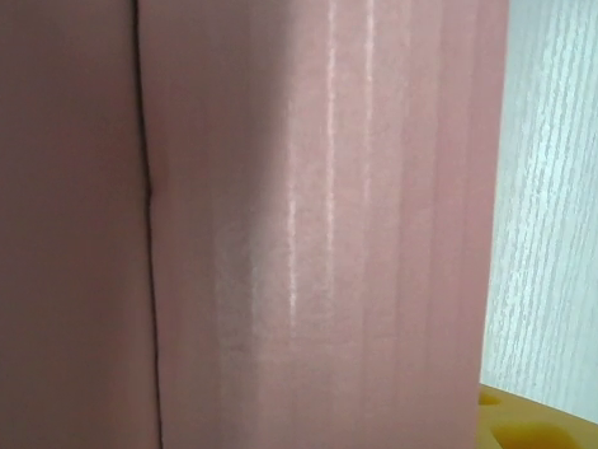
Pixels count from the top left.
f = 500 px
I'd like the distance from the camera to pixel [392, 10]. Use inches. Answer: Close to 1.9 in.
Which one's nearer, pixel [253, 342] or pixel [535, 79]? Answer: Going with pixel [253, 342].
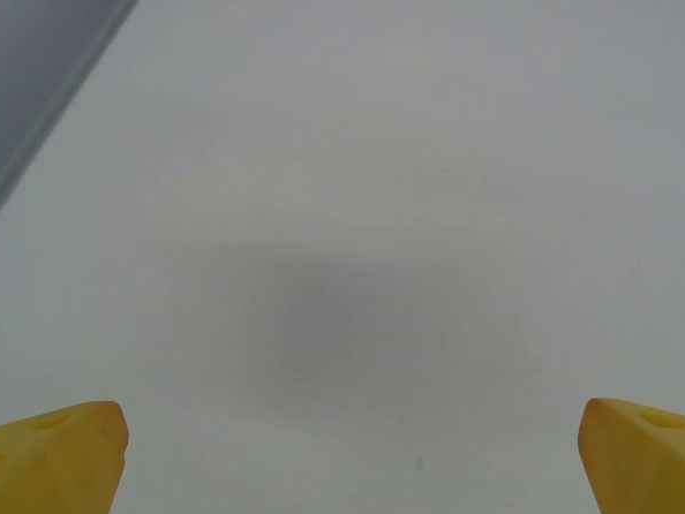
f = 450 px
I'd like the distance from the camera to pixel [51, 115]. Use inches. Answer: Close to 12.3 in.
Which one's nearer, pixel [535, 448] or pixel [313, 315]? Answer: Going with pixel [535, 448].
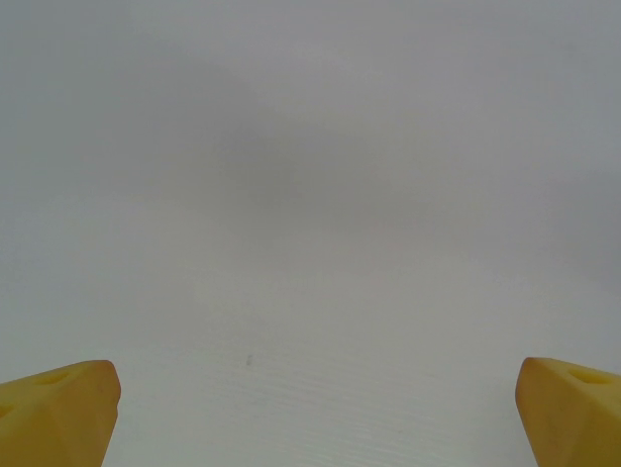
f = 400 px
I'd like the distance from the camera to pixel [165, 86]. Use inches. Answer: Close to 10.7 in.
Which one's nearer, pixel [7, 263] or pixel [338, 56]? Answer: Going with pixel [7, 263].
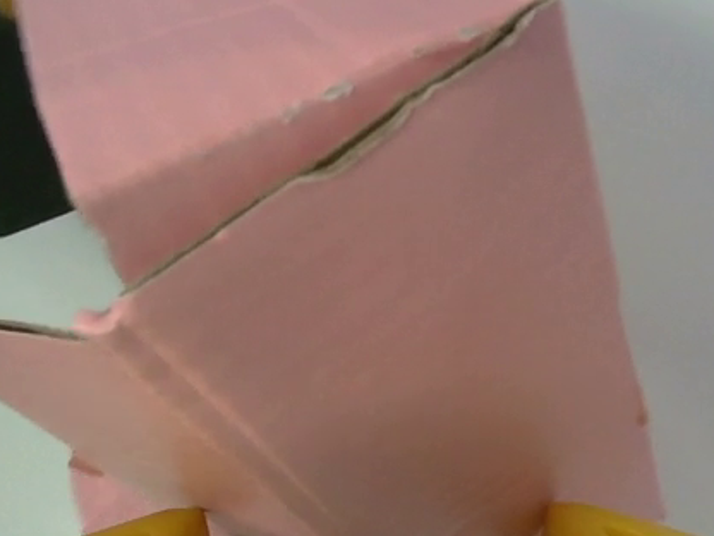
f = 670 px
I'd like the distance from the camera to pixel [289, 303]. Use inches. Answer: Close to 2.4 in.
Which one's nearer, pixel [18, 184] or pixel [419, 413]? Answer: Going with pixel [419, 413].
